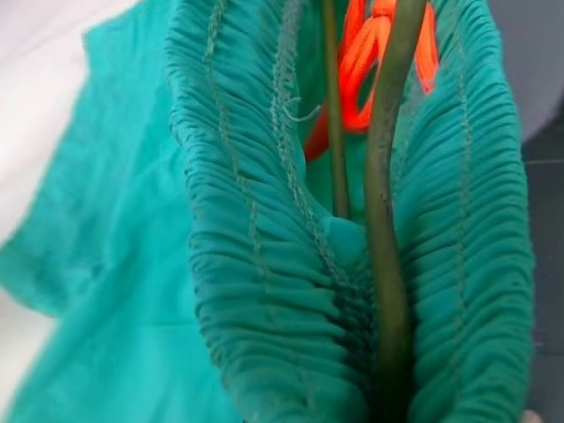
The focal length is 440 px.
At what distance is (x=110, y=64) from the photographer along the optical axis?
1.152 feet

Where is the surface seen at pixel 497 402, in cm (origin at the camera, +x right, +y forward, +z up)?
(3.1, 6.1, -2.8)

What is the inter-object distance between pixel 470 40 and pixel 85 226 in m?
0.224

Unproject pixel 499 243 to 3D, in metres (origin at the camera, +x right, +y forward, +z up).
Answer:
(0.038, 0.074, -0.006)

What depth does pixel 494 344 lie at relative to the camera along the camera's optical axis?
67 millimetres

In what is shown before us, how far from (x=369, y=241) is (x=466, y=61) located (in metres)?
0.046

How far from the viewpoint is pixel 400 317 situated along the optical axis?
0.075 m

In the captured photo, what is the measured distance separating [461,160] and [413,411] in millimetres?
47

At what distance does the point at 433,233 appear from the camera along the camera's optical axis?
0.263ft

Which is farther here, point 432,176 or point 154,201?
point 154,201

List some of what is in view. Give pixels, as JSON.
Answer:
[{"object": "olive wire hanger", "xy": [386, 218]}]

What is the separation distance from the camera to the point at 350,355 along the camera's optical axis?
0.076m

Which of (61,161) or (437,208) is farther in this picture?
(61,161)

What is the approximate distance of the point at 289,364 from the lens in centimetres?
7.2

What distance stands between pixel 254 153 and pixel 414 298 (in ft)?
0.143

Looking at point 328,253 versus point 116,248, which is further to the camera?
point 116,248

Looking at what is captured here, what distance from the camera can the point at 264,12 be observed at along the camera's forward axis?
0.118 m

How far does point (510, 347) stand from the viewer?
66mm
